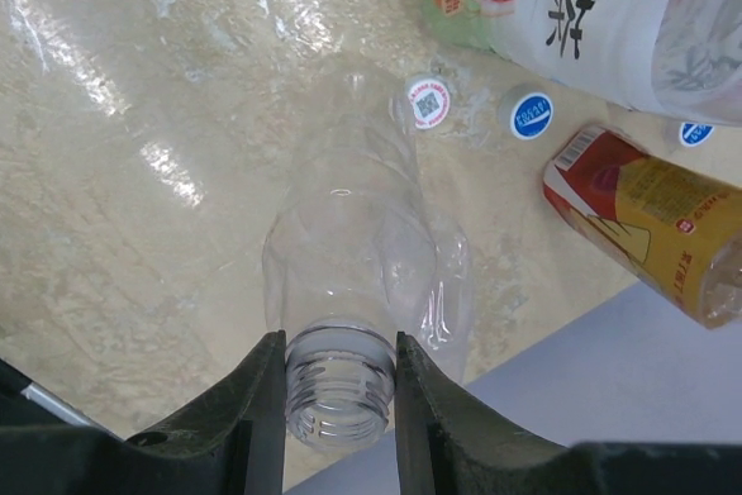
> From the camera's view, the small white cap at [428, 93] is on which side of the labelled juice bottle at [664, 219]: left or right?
Left
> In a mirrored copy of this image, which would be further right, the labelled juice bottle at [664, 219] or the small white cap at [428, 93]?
The small white cap
